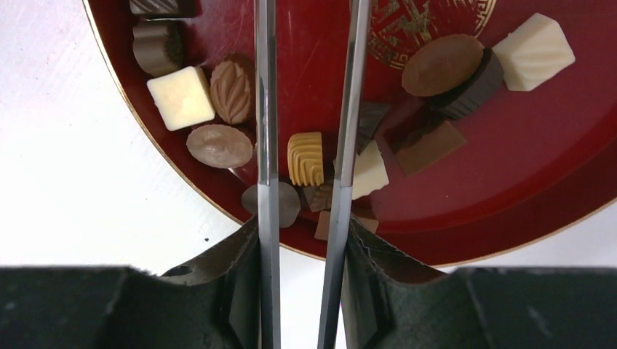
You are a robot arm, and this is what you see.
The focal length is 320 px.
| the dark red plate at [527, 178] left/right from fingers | Right: 138 mm. |
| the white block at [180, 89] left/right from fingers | Left: 61 mm. |
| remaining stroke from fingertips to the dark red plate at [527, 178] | 39 mm. |
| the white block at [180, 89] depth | 155 mm. |
